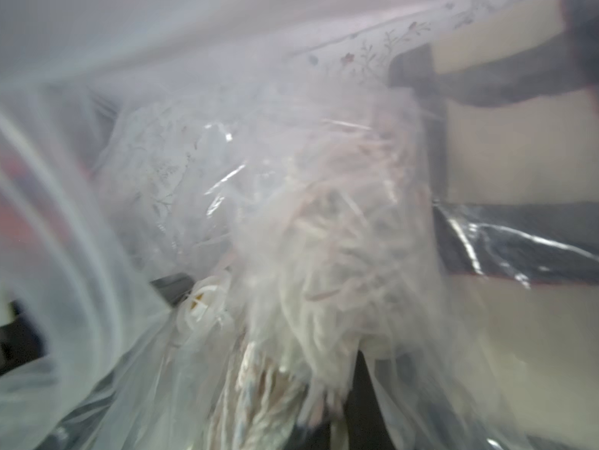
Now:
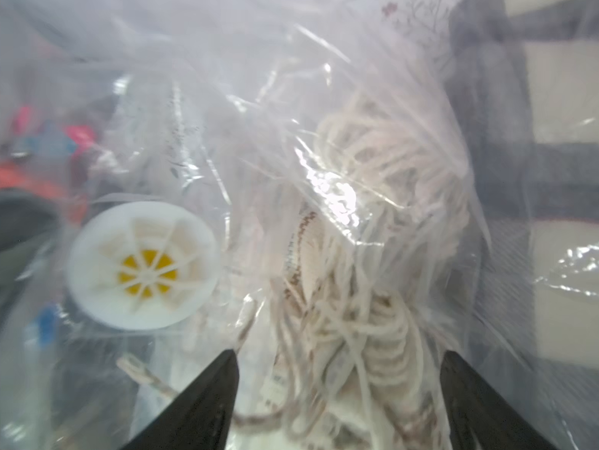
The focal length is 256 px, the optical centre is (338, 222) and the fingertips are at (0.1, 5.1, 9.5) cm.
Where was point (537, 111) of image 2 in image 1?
[452, 171]
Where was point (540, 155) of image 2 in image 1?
[452, 215]
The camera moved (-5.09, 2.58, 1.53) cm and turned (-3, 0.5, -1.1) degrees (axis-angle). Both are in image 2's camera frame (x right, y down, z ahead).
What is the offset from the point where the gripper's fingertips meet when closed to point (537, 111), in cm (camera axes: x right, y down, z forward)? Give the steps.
Same point in image 1: (452, 171)
Lens distortion: small
Without the rotation = (452, 171) rotated by (3, -0.5, 1.1) degrees = (452, 159)
Disparity in x = 452 - 537 = -85 px
Pixels from centre = 452 - 338 = 114 px
Depth = (focal length × move right - pixels from centre × move ahead) / disparity = (256 × (-5.09) - 114 × 1.53) / (-85) = (-1303.04 - 174.42) / (-85) = -1477.46 / (-85) = 17.4 cm
Right of the camera ≈ 13.6 cm
Down from the camera ≈ -7.0 cm
From the fingertips = (right, down, depth) - fingertips = (13.6, -7.0, 17.4) - (0.1, 5.1, 9.5) = (13.5, -12.1, 7.9) cm
Between the fingers? no
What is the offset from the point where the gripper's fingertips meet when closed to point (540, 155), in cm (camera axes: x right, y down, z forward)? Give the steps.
Same point in image 1: (452, 215)
Lens distortion: small
Without the rotation = (452, 215) rotated by (3, -0.5, 1.1) degrees = (450, 204)
Disparity in x = 450 - 540 = -90 px
Pixels from centre = 450 - 338 = 112 px
Depth = (focal length × move right - pixels from centre × move ahead) / disparity = (256 × (-5.09) - 112 × 1.53) / (-90) = (-1303.04 - 171.36) / (-90) = -1474.4 / (-90) = 16.4 cm
Right of the camera ≈ 13.0 cm
Down from the camera ≈ -4.0 cm
From the fingertips = (right, down, depth) - fingertips = (13.0, -4.0, 16.4) - (0.1, 5.1, 9.5) = (12.9, -9.1, 6.9) cm
Between the fingers? no
